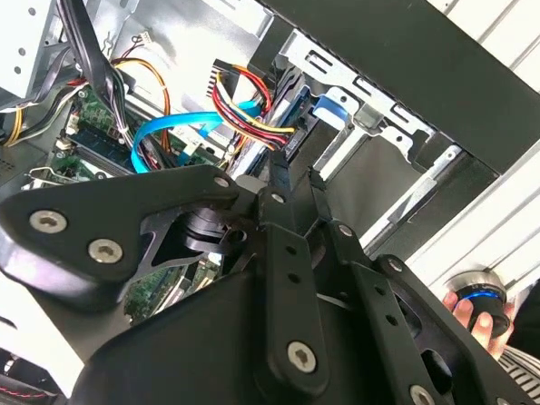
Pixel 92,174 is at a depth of 36.8 centimeters.
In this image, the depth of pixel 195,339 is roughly 6.4 centimeters.
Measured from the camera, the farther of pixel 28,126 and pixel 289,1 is pixel 28,126.
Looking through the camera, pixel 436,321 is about 10.1 centimeters away.
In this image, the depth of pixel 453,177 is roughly 17.7 centimeters.
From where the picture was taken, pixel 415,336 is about 10.5 centimeters away.
